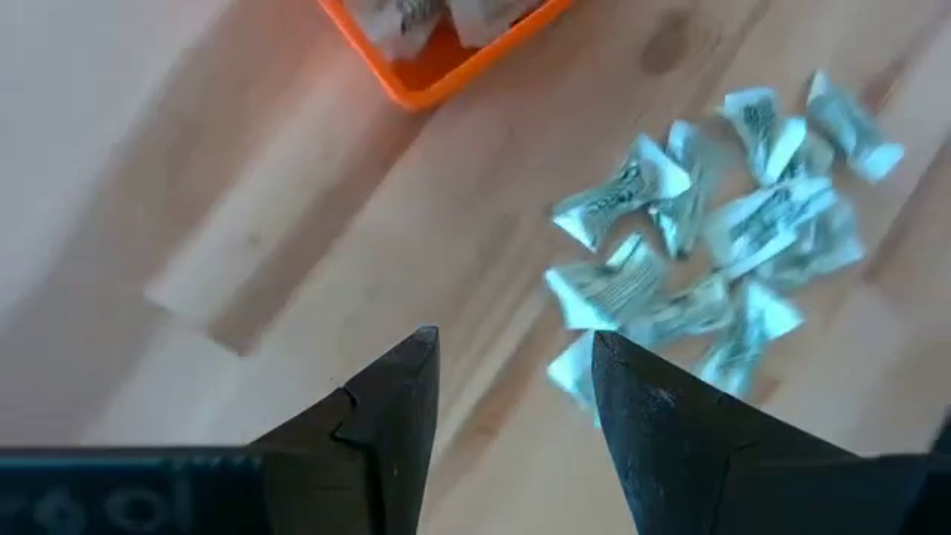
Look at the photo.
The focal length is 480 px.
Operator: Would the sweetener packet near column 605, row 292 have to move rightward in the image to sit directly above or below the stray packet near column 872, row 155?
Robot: yes
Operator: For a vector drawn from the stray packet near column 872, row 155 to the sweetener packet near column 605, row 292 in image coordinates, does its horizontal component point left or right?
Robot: left
